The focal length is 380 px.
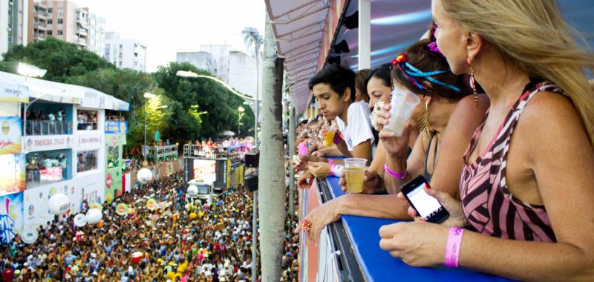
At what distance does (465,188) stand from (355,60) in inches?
372

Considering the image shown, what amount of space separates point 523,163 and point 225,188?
32.4 meters

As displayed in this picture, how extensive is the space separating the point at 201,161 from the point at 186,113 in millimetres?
16541

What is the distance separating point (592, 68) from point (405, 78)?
0.76m

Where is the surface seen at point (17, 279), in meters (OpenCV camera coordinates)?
(-8.51, 4.22, 11.48)

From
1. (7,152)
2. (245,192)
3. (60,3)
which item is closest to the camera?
(7,152)

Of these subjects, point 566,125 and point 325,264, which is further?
point 325,264

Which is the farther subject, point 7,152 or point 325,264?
point 7,152

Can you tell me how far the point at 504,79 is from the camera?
118 cm

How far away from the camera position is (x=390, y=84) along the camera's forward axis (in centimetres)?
273

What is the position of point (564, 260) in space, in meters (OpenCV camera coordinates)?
(0.64, 0.29, 0.90)

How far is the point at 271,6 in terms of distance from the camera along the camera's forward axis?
5961 millimetres

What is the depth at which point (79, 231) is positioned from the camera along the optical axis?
53.9 feet

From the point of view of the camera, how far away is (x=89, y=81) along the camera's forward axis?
115ft

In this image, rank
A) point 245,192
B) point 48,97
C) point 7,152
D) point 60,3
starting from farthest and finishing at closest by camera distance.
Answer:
1. point 60,3
2. point 245,192
3. point 48,97
4. point 7,152

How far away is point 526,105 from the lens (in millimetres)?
1005

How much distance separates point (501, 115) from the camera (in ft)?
3.88

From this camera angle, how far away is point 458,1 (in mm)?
1156

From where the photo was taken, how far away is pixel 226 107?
5319 cm

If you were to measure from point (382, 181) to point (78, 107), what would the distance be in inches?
1088

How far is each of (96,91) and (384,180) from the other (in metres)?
29.1

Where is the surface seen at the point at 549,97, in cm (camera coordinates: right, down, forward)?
(64, -11, 96)

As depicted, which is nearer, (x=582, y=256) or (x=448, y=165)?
(x=582, y=256)
